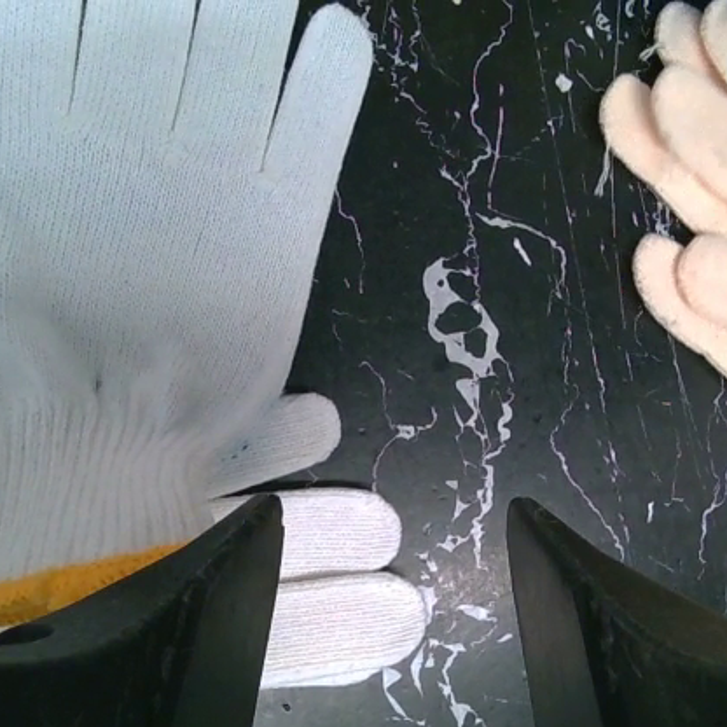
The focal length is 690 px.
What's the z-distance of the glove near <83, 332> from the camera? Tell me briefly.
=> Looks like 0.194 metres.
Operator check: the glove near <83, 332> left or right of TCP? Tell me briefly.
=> Left, as far as I can tell.
